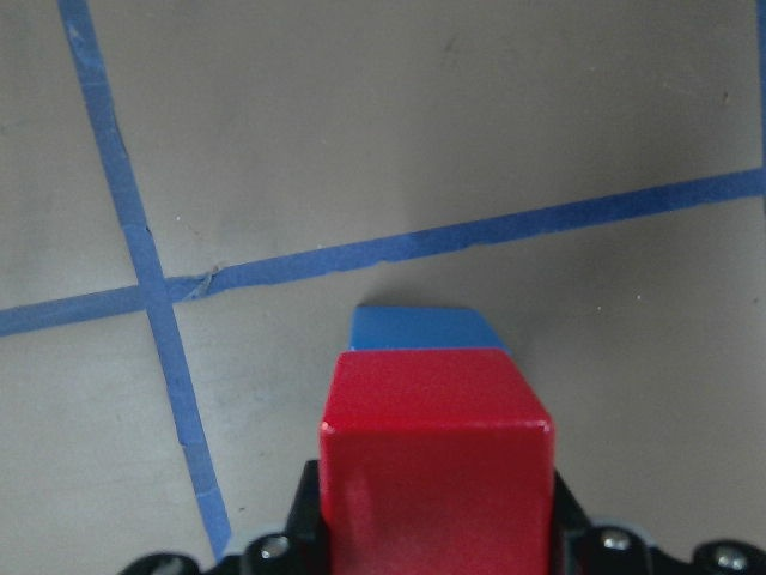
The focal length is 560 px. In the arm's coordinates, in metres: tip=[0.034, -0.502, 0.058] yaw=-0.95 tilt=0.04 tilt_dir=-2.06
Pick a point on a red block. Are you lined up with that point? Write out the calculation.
Red block: pixel (437, 437)
Spot straight below the gripper: (426, 488)
Offset right in the picture ≈ 0.000 m
Offset up in the picture ≈ 0.029 m
Picture right, in the arm's axes = (cos(yaw), sin(yaw)) = (cos(-0.95), sin(-0.95)) = (0.582, -0.813)
Picture up, in the arm's axes = (-sin(yaw), cos(yaw)) = (0.813, 0.582)
Move = offset right × picture right + offset up × picture up = 0.000 × (0.582, -0.813) + 0.029 × (0.813, 0.582) = (0.024, 0.017) m
Target = tip + move = (0.034, -0.502) + (0.024, 0.017) = (0.058, -0.485) m
Distance to move = √(0.024² + 0.017²) = 0.029 m
Lined up (within 0.02 m)? 0.029 ≥ 0.02, so no
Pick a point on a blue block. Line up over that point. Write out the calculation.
Blue block: pixel (378, 328)
Spot straight below the gripper: (426, 488)
Offset right in the picture ≈ -0.013 m
Offset up in the picture ≈ 0.039 m
Picture right, in the arm's axes = (cos(yaw), sin(yaw)) = (cos(-0.95), sin(-0.95)) = (0.582, -0.813)
Picture up, in the arm's axes = (-sin(yaw), cos(yaw)) = (0.813, 0.582)
Move = offset right × picture right + offset up × picture up = -0.013 × (0.582, -0.813) + 0.039 × (0.813, 0.582) = (0.024, 0.033) m
Target = tip + move = (0.034, -0.502) + (0.024, 0.033) = (0.058, -0.469) m
Distance to move = √(0.024² + 0.033²) = 0.041 m
Already lined up (within 0.02 m)? 0.041 ≥ 0.02, so no
